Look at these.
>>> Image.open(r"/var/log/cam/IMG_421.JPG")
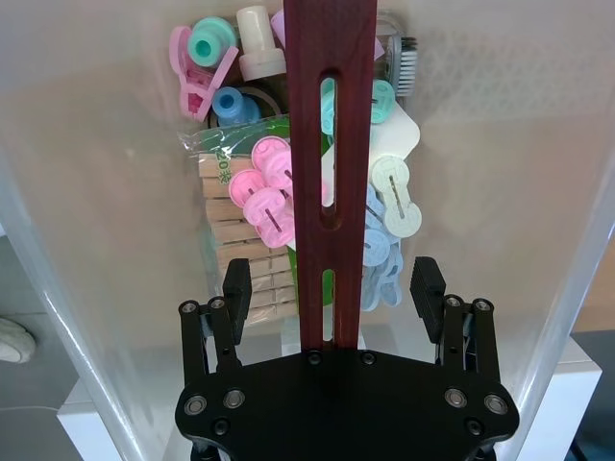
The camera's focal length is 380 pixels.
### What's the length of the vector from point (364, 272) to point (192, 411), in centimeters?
18.9

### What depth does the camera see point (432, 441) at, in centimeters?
9.8

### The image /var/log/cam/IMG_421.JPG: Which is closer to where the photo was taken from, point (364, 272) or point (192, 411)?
point (192, 411)

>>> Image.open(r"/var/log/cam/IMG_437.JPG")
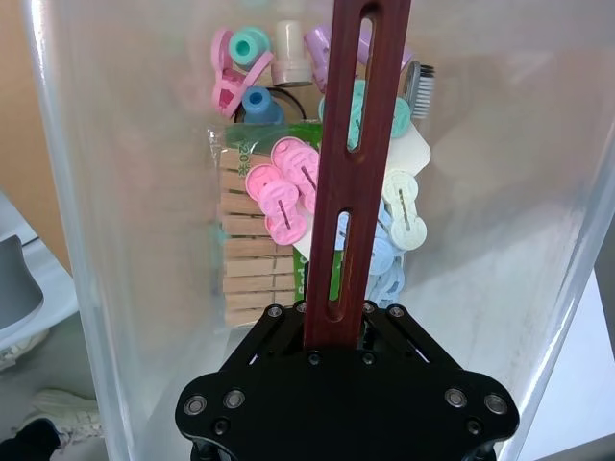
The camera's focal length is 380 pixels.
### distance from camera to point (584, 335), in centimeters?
40.3

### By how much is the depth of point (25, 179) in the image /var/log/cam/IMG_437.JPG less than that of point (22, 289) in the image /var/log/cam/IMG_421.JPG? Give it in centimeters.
60.8

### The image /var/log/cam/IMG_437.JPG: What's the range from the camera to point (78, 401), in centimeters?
108.8

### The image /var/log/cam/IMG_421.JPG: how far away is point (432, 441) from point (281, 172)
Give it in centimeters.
15.4

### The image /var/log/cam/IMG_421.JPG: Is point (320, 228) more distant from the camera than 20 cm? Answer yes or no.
No

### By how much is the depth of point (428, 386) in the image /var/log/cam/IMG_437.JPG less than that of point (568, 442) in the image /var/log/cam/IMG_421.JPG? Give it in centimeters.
27.9

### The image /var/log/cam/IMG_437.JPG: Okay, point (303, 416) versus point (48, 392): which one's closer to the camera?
point (303, 416)

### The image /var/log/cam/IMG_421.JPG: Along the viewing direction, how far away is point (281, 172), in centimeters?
21.5

